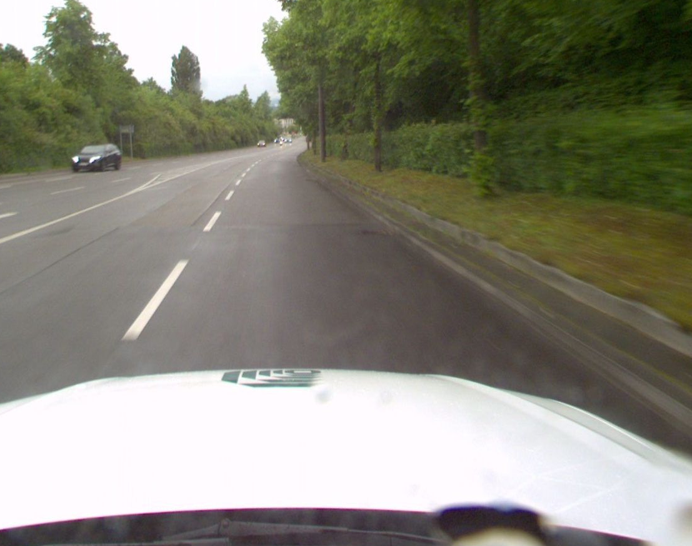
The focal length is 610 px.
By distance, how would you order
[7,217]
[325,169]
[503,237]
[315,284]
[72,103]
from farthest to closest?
[72,103] → [325,169] → [7,217] → [503,237] → [315,284]

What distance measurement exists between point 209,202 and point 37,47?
37521mm

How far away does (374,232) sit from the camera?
10.8 m

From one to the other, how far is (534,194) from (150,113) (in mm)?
57310

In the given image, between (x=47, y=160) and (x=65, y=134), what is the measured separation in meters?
4.62

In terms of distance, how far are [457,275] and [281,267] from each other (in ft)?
6.84

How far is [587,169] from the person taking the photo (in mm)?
8071

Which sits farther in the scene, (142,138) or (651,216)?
(142,138)

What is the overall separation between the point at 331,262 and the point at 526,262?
246cm

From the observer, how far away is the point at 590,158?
829 centimetres

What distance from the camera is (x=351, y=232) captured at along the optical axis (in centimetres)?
1056

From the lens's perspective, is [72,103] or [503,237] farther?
[72,103]

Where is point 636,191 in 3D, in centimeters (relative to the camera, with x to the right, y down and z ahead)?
(334, -100, 763)

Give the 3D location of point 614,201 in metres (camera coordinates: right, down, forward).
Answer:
(3.33, -0.95, 8.22)

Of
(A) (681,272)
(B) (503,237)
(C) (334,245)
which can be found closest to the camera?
(A) (681,272)

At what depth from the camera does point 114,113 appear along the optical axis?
2028 inches

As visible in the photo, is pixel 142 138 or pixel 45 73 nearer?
pixel 45 73

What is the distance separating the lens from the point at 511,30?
18.1m

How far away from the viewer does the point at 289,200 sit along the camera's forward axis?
637 inches

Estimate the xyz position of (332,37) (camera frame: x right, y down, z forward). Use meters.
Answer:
(-0.45, -7.41, 18.55)

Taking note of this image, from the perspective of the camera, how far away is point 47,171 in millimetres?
32225

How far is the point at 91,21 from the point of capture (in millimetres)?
44026

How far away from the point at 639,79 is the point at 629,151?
689cm
